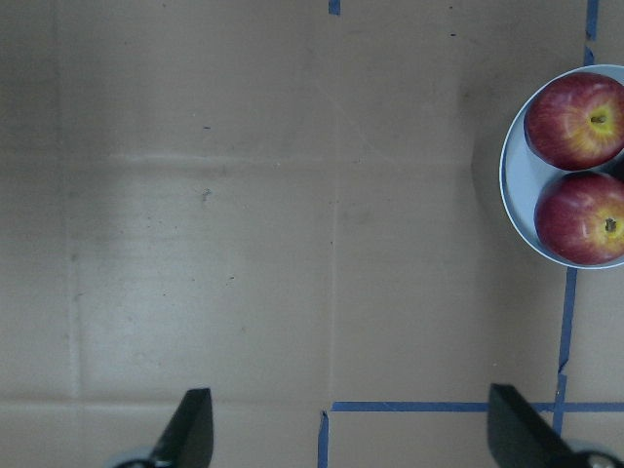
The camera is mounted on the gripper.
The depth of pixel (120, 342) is 17 inches.
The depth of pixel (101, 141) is 16 inches.
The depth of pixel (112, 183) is 16 inches.
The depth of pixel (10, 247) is 17 inches.
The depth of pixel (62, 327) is 17 inches.
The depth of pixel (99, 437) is 18 inches.
